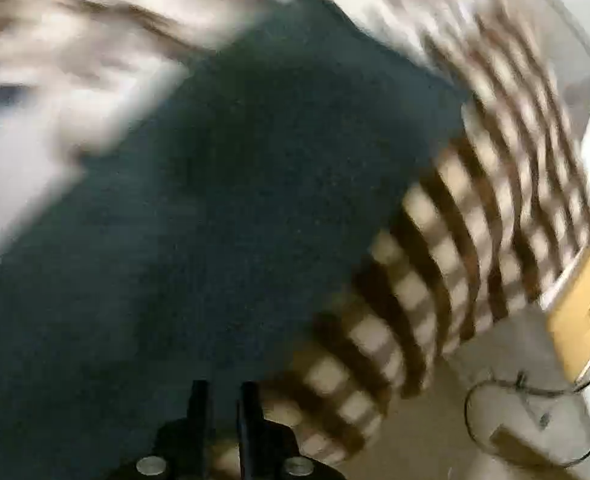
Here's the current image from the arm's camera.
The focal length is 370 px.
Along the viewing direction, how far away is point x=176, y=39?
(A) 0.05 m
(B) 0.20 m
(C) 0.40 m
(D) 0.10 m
B

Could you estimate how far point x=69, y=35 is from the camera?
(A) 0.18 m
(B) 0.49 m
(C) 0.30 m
A

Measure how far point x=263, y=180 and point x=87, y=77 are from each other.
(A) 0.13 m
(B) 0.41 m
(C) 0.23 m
A

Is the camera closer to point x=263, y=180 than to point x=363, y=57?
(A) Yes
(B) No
A

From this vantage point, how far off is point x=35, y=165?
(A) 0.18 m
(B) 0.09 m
A

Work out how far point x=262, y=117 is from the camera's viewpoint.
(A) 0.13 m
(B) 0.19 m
B

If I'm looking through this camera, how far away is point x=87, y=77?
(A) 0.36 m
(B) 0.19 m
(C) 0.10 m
B

